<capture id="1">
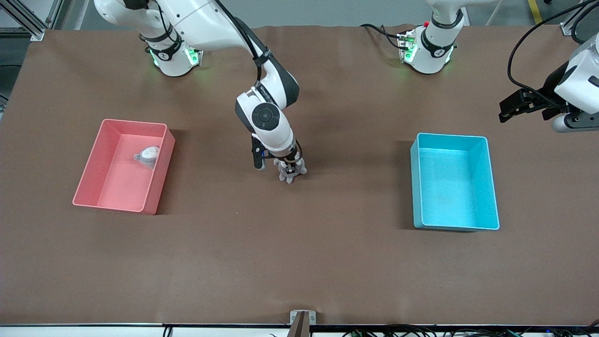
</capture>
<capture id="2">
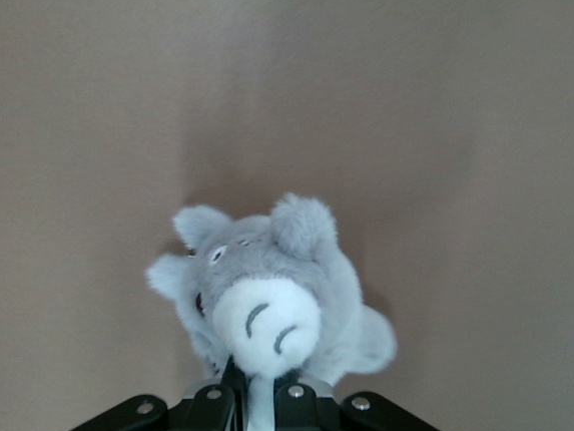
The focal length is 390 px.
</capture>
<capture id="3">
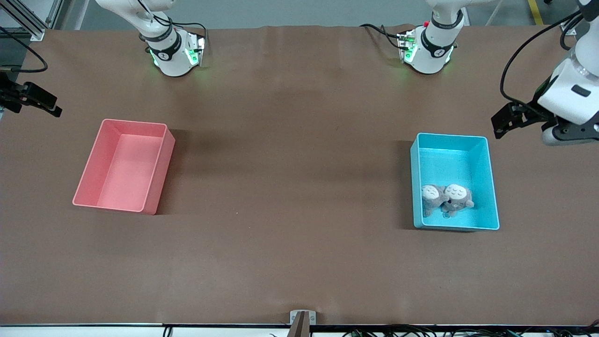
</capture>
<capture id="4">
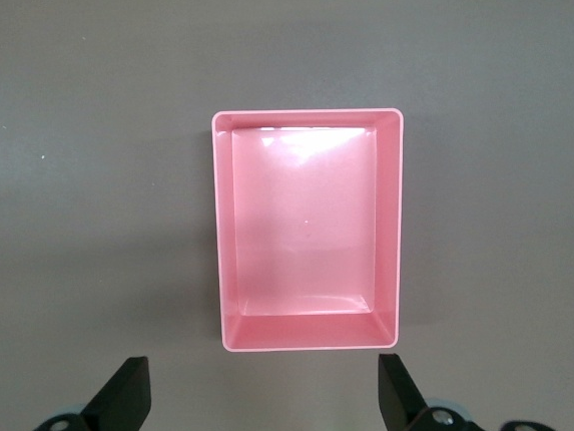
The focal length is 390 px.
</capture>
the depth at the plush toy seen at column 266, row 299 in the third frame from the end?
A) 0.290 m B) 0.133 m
B
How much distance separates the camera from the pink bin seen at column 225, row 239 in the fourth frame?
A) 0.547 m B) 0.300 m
A
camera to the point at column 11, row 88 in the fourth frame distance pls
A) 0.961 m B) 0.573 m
B
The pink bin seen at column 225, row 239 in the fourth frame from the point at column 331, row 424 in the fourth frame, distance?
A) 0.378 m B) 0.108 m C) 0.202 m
A
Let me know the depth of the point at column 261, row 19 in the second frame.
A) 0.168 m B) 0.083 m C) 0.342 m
A
